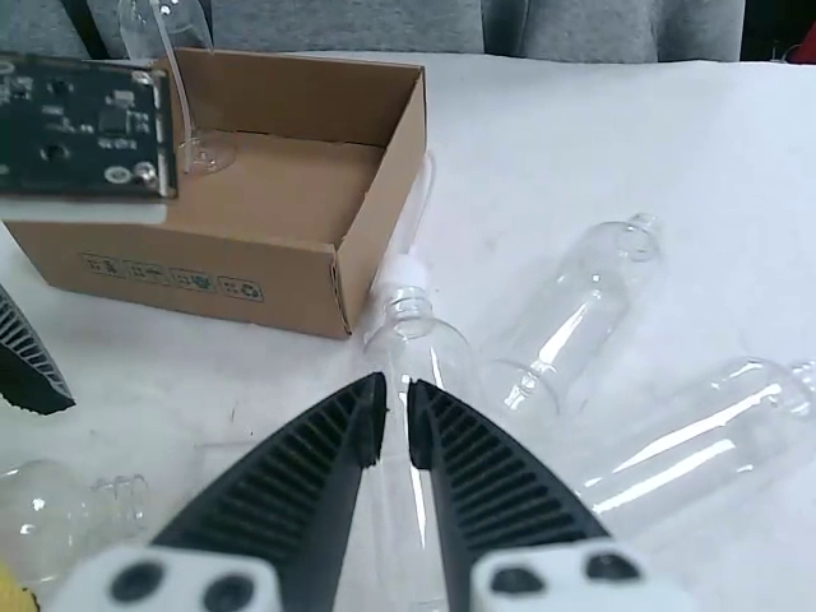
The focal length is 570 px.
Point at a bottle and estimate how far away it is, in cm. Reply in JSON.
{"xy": [545, 349], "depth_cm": 27.1}
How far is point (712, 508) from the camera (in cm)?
22.1
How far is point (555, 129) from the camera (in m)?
0.415
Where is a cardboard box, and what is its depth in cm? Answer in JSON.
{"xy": [273, 241], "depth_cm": 23.2}
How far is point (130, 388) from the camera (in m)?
0.256
